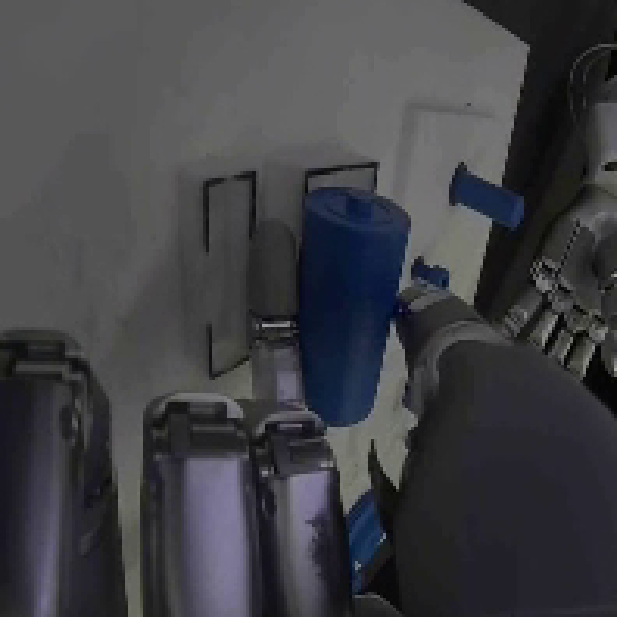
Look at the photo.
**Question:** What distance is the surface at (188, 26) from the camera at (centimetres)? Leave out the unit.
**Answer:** 10.9

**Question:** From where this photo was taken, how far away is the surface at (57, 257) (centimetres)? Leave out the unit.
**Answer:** 10.2

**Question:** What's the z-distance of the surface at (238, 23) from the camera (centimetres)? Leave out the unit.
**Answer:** 11.9

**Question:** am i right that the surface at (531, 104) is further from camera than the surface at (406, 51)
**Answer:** yep

